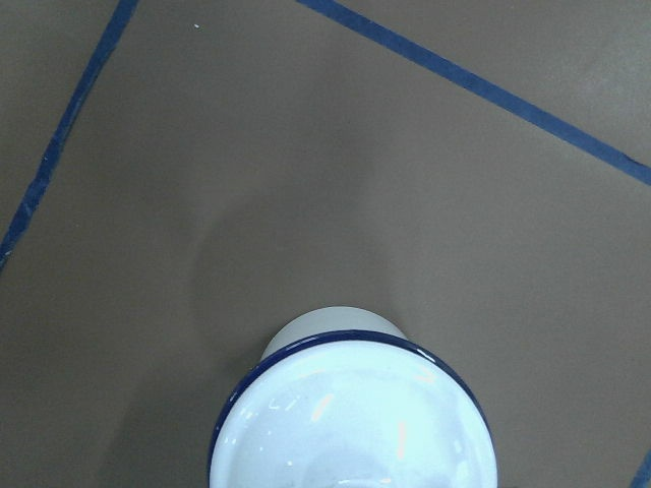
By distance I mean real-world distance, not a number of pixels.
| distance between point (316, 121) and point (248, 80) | 4.5 centimetres. |
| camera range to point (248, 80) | 27.1 centimetres. |
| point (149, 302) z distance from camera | 27.5 centimetres. |
